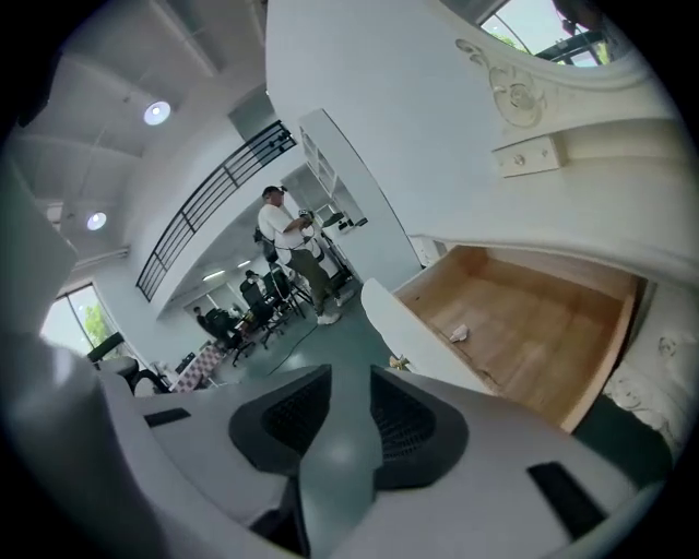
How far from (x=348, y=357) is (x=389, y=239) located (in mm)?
1097

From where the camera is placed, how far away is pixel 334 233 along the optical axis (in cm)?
263.4

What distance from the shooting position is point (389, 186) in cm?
117.6

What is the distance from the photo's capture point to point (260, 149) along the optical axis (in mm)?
2820

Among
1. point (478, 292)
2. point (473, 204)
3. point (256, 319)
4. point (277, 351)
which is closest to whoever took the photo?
point (478, 292)

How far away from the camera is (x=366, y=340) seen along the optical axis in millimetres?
1333

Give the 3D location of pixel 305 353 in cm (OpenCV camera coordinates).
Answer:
(-49.0, 80.7, 172.2)

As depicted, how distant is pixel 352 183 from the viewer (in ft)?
4.261

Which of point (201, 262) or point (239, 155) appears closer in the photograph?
point (239, 155)

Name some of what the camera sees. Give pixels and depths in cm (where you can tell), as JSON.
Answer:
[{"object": "drawer", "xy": [525, 318]}, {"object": "small crumpled white scrap", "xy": [460, 332], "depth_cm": 24.1}]

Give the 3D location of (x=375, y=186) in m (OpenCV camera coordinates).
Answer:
(0.230, -0.840, 1.327)

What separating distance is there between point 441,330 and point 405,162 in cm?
97.6

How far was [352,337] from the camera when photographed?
1480 millimetres

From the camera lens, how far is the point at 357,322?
163.6 centimetres

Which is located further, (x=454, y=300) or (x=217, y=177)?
(x=217, y=177)

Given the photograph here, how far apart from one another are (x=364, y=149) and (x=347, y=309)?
1.667 meters

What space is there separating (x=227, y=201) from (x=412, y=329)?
416.4cm

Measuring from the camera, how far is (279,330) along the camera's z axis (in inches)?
110.71
